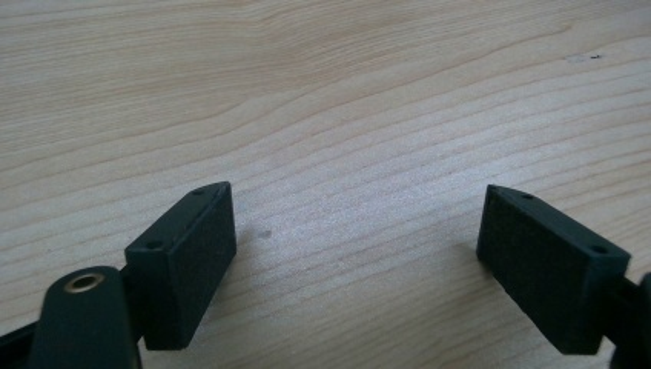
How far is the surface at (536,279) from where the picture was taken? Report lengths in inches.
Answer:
Estimated at 3.0 inches.
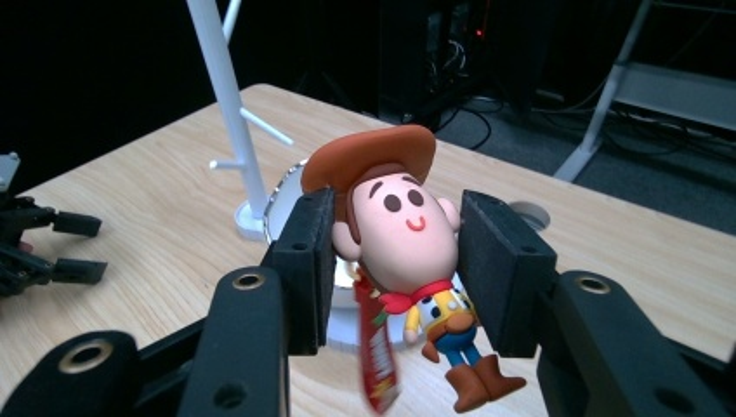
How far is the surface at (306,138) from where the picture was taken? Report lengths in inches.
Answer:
Estimated at 21.9 inches.
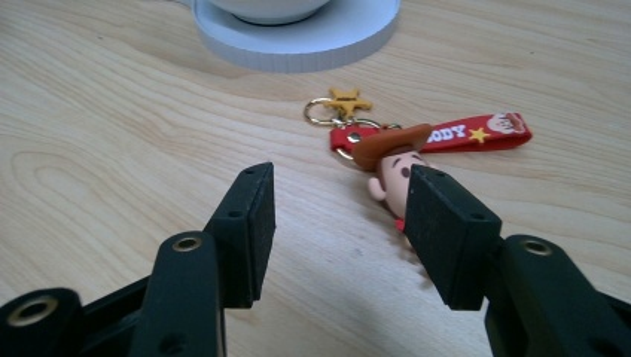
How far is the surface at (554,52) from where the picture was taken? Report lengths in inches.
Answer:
Estimated at 9.3 inches.
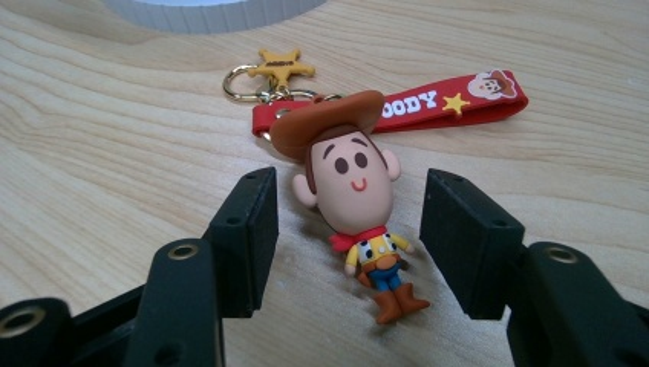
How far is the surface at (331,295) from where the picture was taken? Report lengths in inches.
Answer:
Estimated at 4.1 inches.
